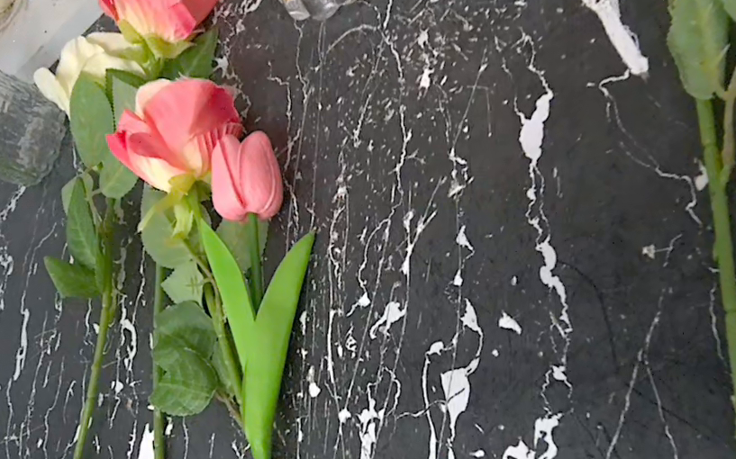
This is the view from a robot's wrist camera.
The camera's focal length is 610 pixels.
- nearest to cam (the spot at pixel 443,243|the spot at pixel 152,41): The spot at pixel 443,243.
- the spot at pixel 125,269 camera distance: 43.7 cm.
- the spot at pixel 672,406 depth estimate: 19.6 cm.
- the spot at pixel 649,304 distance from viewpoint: 21.0 cm.
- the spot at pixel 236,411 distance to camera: 32.6 cm.
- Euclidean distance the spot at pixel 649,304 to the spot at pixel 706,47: 8.5 cm.
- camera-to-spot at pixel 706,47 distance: 20.7 cm.
